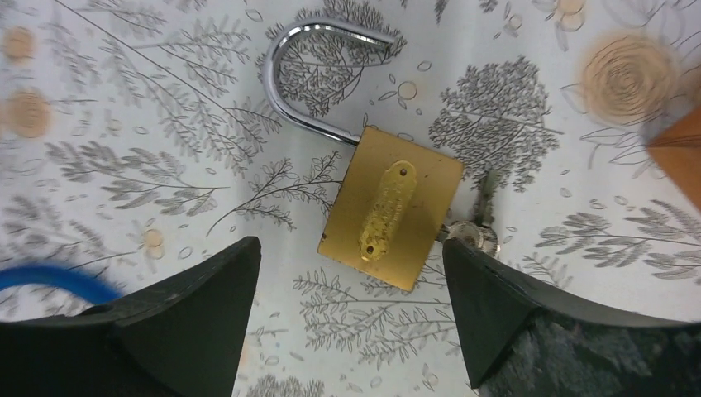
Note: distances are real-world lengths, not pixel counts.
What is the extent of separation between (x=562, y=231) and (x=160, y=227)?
0.21 meters

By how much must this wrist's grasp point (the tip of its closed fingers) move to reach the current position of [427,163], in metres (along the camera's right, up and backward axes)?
(0.034, 0.036, -0.014)

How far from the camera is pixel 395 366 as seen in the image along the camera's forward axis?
0.631 ft

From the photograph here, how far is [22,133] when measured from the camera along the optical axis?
21.1 cm

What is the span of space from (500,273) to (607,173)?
10.6 cm

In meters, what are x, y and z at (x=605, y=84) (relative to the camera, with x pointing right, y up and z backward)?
(0.115, 0.054, -0.162)

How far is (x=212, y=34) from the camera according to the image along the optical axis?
187 mm

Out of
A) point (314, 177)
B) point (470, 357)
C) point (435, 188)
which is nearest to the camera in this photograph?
point (470, 357)

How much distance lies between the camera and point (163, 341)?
0.246 ft

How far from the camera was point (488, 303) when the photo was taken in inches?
3.94

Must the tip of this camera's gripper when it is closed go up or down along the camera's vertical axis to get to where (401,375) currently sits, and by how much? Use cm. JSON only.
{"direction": "down", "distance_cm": 7.5}

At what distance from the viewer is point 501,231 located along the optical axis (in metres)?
0.18

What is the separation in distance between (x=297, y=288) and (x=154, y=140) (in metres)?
0.11

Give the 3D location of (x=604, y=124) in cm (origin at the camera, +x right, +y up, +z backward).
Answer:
(11.6, 3.6, -16.4)

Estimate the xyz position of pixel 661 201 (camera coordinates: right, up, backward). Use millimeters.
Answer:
(143, 1, -164)

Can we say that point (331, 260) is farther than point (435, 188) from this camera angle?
Yes

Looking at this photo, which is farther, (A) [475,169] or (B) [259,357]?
(B) [259,357]

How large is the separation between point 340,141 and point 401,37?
0.191ft

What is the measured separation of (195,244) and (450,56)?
168 mm

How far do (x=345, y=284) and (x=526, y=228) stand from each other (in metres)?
0.10

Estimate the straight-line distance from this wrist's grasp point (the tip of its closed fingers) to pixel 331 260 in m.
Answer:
0.04

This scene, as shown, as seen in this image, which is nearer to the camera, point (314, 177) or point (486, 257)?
point (486, 257)

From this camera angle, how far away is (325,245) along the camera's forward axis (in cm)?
17.4

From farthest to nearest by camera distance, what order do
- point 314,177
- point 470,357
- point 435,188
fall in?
point 314,177, point 435,188, point 470,357

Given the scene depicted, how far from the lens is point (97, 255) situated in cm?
21.2

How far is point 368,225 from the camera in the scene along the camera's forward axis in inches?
6.61

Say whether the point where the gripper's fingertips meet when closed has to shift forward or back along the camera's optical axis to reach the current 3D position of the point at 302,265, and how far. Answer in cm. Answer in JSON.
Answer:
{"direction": "forward", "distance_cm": 4.4}
